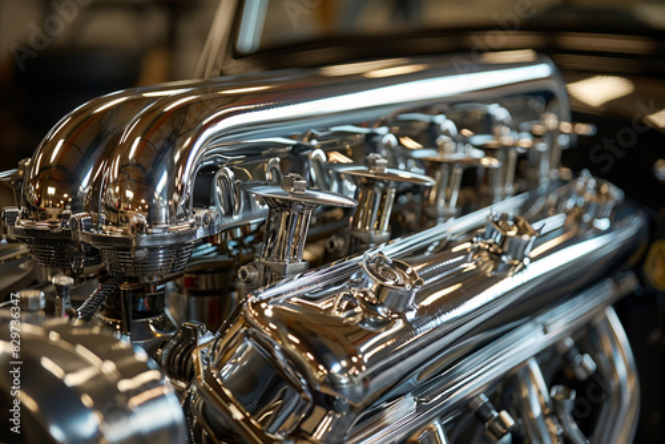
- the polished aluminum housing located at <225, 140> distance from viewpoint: 35.3 inches.
